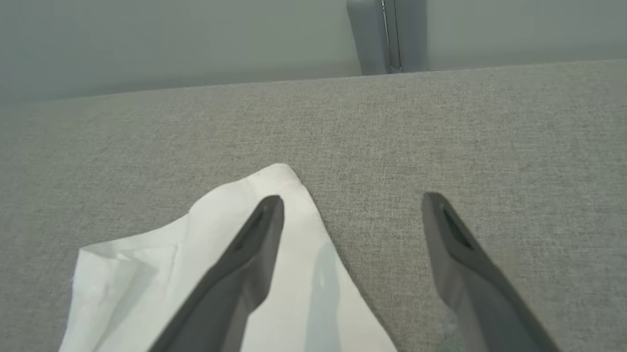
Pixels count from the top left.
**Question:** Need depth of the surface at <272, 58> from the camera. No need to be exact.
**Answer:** 0.58m.

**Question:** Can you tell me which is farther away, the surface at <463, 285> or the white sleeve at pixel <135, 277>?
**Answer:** The white sleeve at pixel <135, 277>.

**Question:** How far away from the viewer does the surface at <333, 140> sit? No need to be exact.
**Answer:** 0.20m.

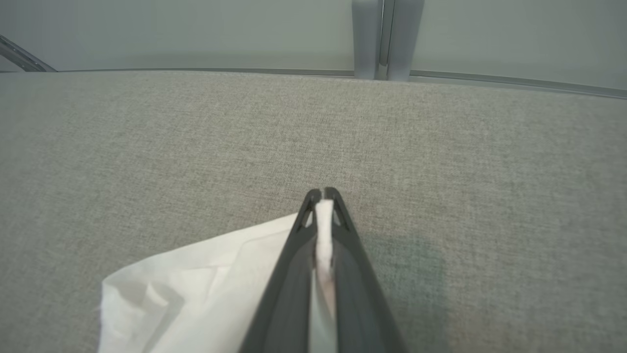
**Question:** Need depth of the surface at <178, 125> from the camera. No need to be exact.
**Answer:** 0.18m.

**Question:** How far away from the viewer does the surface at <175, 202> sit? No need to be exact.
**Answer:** 0.15m.

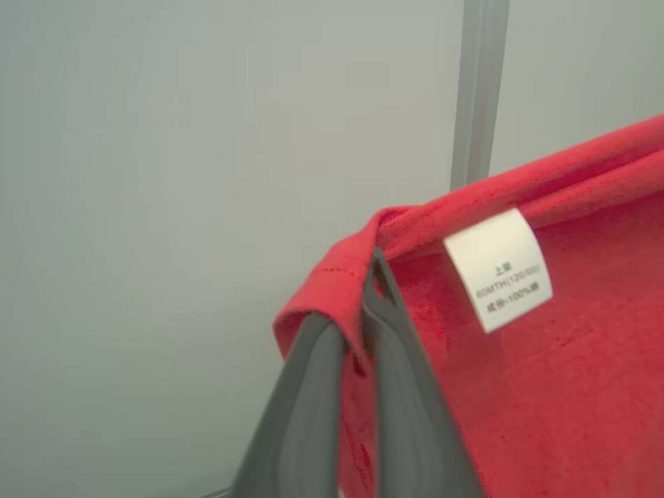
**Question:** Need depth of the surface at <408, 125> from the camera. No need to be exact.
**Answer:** 0.41m.

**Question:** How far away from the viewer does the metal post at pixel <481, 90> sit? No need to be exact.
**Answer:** 0.43m.

